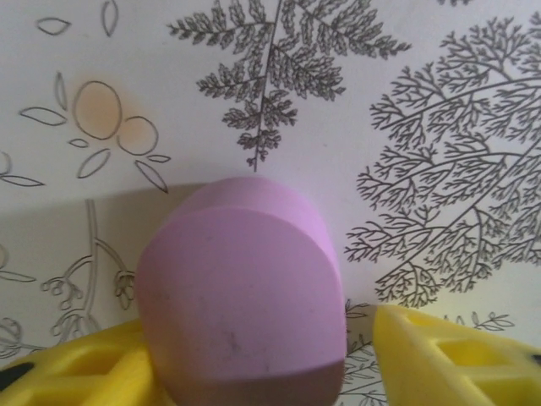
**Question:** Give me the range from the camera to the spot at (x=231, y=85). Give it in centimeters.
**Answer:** around 7.0 centimeters

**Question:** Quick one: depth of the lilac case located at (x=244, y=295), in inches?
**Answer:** around 2.2 inches

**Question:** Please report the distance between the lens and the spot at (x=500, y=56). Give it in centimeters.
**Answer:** around 6.5 centimeters

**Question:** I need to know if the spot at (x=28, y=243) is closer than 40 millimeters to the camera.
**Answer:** no

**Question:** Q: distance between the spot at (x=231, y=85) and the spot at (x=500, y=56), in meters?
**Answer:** around 0.055 meters

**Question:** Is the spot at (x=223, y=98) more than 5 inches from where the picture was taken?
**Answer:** no

